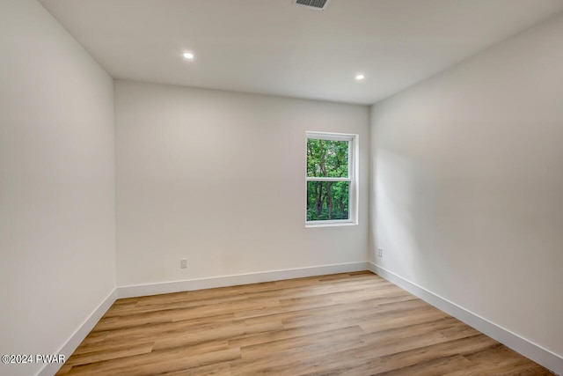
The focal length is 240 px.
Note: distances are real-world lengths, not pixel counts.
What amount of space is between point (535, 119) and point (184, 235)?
11.8 feet

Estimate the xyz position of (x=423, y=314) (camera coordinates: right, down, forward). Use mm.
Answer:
(1499, 1336, 2535)

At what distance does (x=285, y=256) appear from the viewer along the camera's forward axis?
11.3 feet

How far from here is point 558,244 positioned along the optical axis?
1.74m

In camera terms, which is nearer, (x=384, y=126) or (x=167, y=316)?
(x=167, y=316)

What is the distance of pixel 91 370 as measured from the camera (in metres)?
1.75

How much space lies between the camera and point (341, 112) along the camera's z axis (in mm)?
3660

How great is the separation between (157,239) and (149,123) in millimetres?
1423

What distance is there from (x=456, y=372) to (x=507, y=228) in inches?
48.1

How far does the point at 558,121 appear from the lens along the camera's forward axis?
1740 mm

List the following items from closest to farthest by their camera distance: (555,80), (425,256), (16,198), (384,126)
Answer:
(16,198) → (555,80) → (425,256) → (384,126)

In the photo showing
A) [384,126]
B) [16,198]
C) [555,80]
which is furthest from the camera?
[384,126]

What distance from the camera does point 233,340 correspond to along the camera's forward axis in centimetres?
211

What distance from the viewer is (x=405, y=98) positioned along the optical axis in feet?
10.2

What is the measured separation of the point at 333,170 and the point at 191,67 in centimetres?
239

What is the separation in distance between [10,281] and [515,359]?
11.5 feet

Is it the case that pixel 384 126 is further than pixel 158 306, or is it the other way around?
pixel 384 126

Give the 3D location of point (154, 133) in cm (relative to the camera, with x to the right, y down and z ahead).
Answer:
(-155, -67, 294)

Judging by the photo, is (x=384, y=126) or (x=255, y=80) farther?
(x=384, y=126)

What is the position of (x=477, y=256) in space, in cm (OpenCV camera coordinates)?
(185, 65, 228)

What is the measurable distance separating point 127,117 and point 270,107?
5.78 feet

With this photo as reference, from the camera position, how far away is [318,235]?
359 centimetres

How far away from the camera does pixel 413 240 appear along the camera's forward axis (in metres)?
2.99
